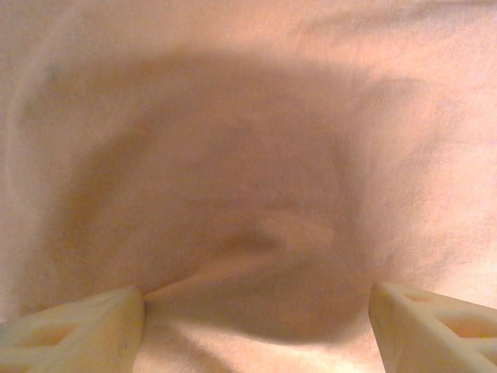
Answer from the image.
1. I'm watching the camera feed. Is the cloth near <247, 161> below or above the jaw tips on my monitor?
above
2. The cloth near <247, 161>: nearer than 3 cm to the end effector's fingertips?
nope
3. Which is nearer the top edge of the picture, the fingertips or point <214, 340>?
the fingertips
